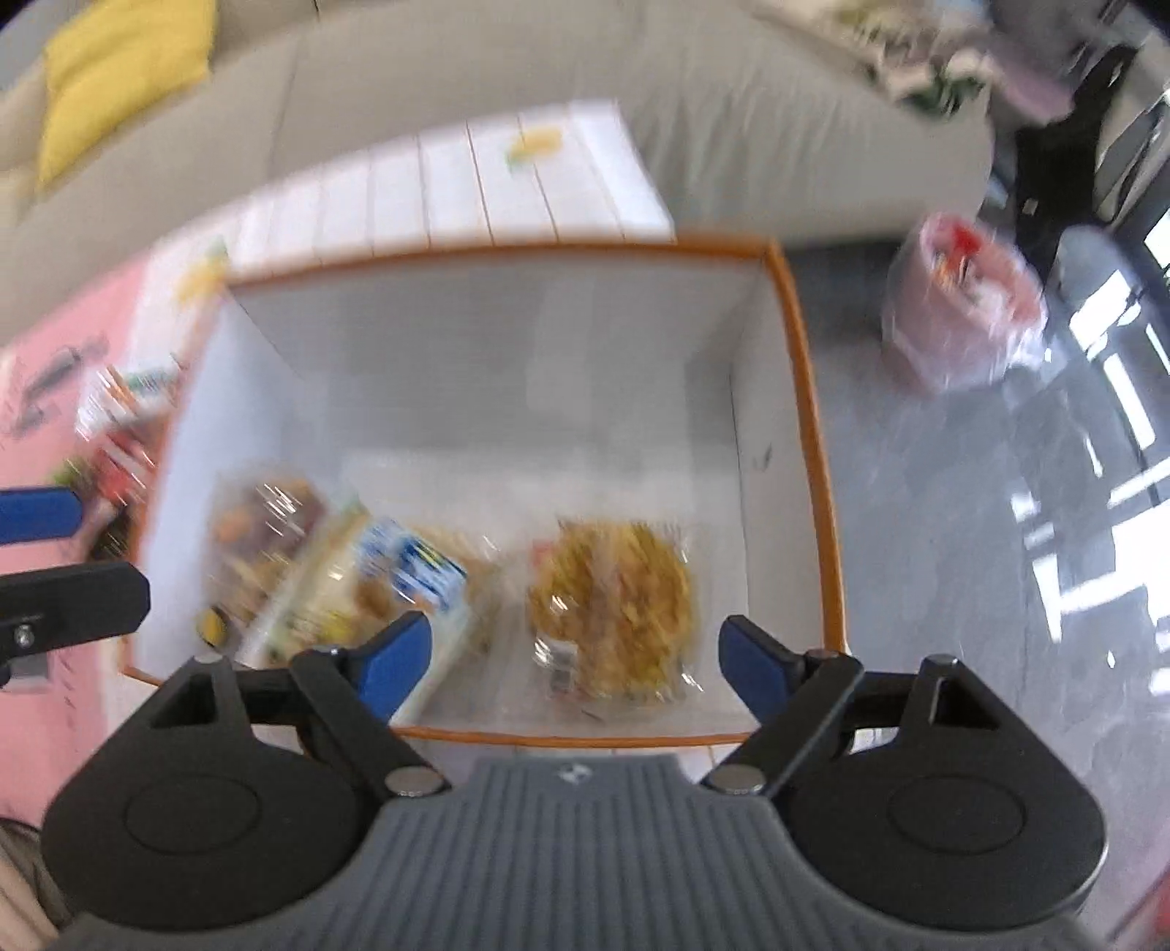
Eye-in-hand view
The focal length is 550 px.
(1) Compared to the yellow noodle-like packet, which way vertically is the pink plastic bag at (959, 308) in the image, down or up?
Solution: up
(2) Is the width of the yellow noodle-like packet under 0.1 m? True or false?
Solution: true
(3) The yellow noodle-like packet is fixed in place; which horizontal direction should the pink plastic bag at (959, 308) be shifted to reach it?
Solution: left
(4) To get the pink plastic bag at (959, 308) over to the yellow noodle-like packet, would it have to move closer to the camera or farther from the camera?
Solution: closer
